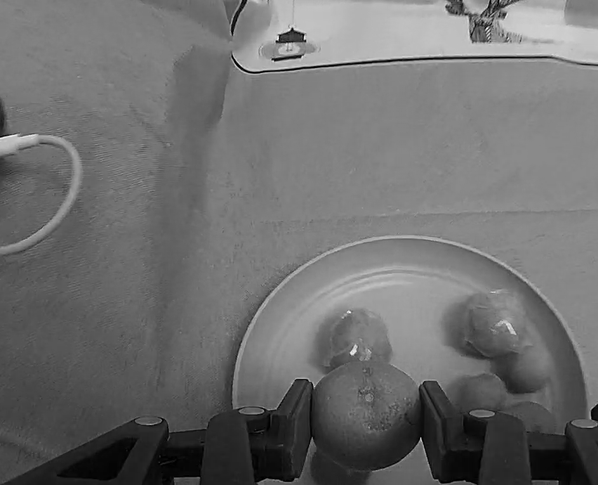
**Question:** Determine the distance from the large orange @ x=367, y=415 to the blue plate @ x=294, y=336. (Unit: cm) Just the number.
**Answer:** 15

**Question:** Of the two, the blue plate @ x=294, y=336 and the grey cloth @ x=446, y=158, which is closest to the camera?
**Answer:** blue plate

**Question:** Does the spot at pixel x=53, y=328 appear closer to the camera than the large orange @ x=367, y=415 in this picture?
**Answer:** no

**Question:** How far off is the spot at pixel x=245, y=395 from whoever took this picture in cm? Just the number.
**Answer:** 24

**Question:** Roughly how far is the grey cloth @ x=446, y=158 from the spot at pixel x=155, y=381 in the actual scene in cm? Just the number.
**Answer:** 28

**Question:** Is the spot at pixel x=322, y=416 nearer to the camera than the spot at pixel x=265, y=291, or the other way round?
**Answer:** spot at pixel x=322, y=416

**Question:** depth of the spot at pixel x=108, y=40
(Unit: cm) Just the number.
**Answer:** 27

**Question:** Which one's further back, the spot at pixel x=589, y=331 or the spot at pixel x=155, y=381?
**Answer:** spot at pixel x=589, y=331

